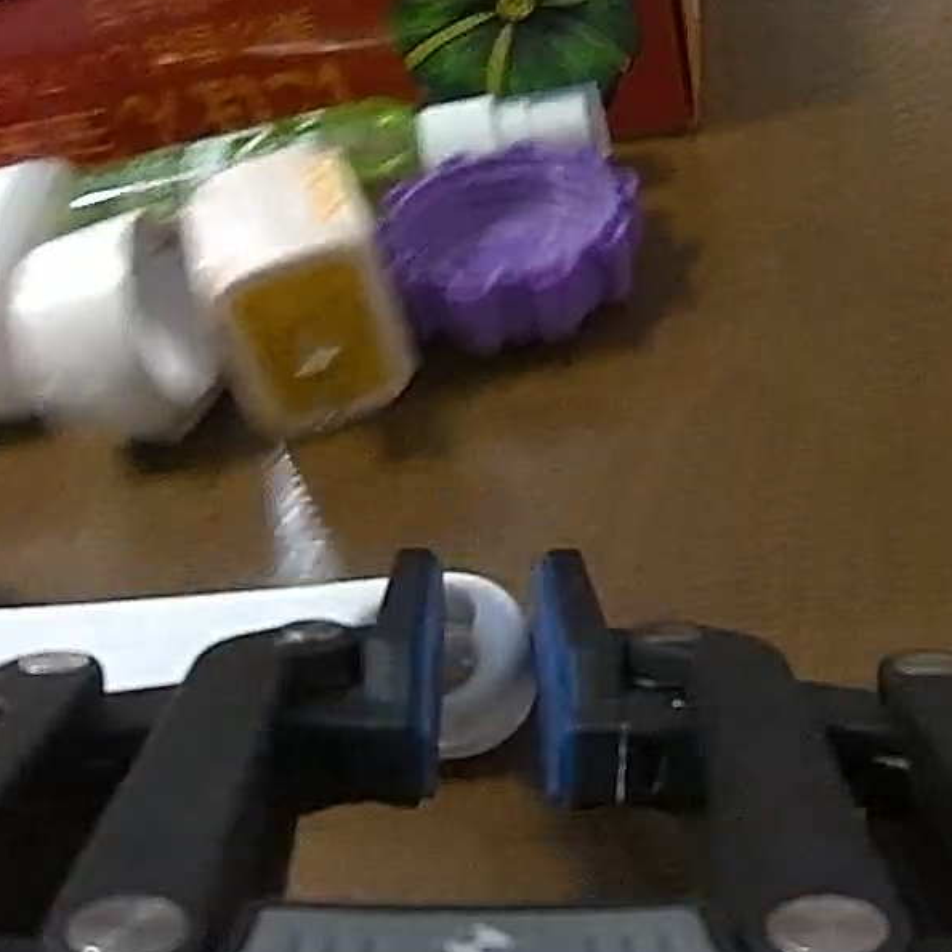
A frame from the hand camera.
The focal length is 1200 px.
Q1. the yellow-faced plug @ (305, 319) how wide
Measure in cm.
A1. Looks like 3.3 centimetres.

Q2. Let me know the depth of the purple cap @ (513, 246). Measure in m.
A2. Approximately 0.230 metres.

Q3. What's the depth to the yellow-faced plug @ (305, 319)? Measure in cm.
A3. 21.5 centimetres or so.

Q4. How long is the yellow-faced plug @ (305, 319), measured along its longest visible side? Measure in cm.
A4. Probably 5.7 centimetres.

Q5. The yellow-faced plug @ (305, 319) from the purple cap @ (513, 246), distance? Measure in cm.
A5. About 4.3 centimetres.

